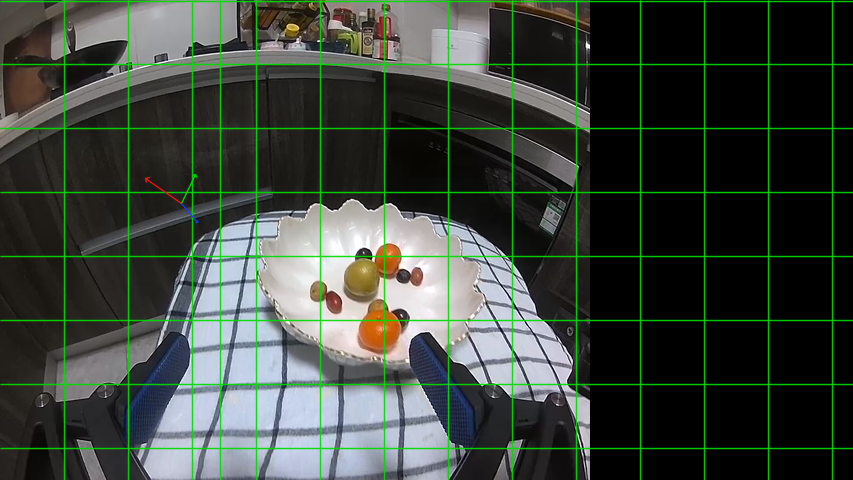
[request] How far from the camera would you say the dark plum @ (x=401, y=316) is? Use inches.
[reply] 11.1 in
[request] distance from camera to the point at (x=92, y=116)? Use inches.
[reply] 17.1 in
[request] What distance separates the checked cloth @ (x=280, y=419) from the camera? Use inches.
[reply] 8.5 in
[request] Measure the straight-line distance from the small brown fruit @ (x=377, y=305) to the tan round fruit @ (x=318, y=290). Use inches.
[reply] 3.0 in
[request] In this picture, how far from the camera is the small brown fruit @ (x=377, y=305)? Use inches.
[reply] 11.7 in
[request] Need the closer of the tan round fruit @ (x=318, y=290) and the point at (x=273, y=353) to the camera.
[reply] the point at (x=273, y=353)
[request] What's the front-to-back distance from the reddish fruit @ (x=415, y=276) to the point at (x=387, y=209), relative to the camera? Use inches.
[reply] 2.6 in
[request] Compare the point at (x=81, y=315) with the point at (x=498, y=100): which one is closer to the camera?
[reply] the point at (x=498, y=100)
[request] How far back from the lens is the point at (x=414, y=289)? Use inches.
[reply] 13.8 in
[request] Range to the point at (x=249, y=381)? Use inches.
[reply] 9.8 in
